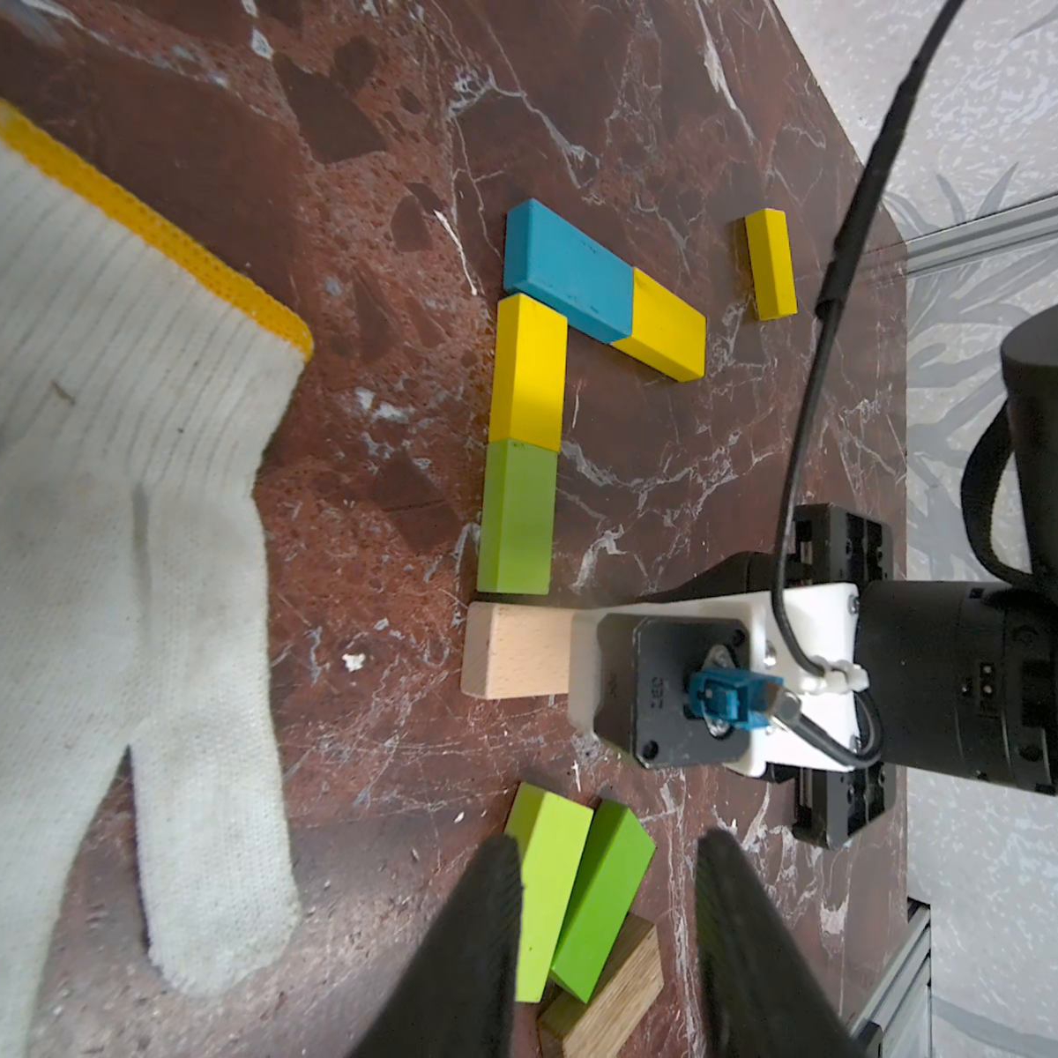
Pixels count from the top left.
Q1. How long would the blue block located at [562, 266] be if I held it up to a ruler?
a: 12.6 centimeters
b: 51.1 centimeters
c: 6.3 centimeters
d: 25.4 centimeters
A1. c

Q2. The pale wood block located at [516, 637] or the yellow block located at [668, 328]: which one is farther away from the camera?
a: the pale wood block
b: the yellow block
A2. b

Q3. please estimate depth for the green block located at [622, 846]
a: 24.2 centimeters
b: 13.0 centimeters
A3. a

